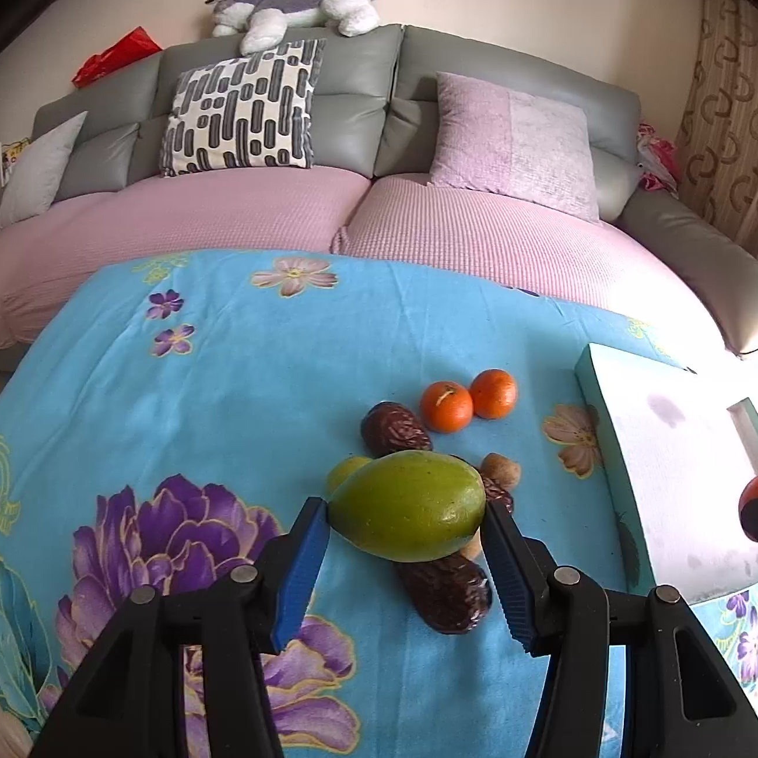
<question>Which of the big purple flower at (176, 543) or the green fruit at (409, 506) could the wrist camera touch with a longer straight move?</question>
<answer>the big purple flower</answer>
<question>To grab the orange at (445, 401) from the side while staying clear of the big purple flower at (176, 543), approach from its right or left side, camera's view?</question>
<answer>right</answer>
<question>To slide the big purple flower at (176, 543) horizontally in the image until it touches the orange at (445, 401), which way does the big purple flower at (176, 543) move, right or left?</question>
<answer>right</answer>
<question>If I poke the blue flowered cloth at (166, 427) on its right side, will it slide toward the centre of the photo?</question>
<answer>no</answer>
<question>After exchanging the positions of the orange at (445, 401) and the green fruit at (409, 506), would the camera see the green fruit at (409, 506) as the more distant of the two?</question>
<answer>yes</answer>
